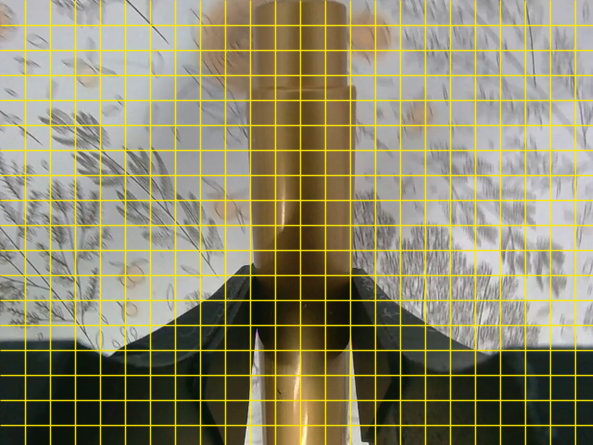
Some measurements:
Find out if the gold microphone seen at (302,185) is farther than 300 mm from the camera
nope
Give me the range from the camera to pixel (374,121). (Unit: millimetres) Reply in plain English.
Along the camera's viewing axis, pixel (374,121) is 192 mm out.
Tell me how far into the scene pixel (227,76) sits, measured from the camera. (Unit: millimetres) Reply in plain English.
The estimated depth of pixel (227,76) from the camera is 189 mm.
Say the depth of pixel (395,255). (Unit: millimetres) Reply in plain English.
Relative to the camera, pixel (395,255) sits at a depth of 205 mm.
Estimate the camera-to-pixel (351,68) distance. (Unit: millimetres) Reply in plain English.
From the lens, pixel (351,68) is about 187 mm away.
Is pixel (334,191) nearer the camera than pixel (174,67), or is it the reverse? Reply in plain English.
Checking pixel (334,191) against pixel (174,67), the one with less depth is pixel (334,191).
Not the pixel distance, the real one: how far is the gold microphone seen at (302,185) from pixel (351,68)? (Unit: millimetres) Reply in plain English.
distance from the gold microphone seen at (302,185) to pixel (351,68) is roughly 100 mm
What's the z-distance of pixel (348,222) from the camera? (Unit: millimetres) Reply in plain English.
The z-distance from the camera to pixel (348,222) is 124 mm.
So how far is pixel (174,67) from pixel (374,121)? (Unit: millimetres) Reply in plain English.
The distance from pixel (174,67) to pixel (374,121) is 98 mm.
